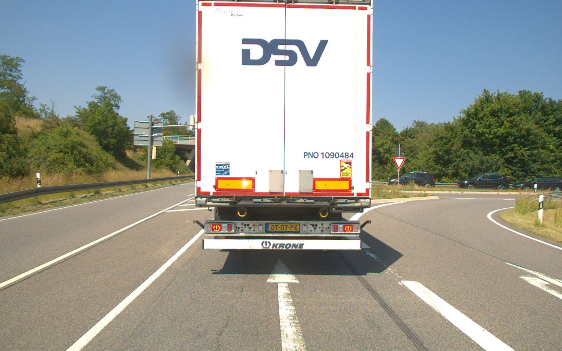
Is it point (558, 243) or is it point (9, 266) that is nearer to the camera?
point (9, 266)

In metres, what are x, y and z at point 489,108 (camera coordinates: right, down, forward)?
(21.98, -6.75, 50.90)

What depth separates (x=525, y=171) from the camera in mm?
50830

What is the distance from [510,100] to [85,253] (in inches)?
2018

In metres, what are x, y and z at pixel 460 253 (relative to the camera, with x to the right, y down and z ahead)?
(3.45, 1.43, 9.30)

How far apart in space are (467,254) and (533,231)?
642 cm

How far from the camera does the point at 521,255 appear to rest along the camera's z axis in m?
9.50

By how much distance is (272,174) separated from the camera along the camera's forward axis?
23.9ft

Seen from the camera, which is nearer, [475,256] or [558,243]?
[475,256]

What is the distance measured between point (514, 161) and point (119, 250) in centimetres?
5058

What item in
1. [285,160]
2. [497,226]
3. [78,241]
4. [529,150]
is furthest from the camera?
[529,150]

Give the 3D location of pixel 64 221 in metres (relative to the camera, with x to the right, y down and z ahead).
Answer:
(-6.37, 1.30, 14.28)

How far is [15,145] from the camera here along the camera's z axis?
28600 mm

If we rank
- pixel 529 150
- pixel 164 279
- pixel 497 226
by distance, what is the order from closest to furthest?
pixel 164 279, pixel 497 226, pixel 529 150

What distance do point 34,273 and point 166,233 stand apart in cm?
482

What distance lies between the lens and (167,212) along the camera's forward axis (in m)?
17.7

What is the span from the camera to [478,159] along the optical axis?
5098 centimetres

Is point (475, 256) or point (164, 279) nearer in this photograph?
point (164, 279)

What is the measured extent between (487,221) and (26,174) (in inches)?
960

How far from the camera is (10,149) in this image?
1083 inches

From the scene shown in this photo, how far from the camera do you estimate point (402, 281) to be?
6.93 metres

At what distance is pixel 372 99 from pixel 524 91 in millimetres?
55084

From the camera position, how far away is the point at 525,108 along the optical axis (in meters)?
53.7
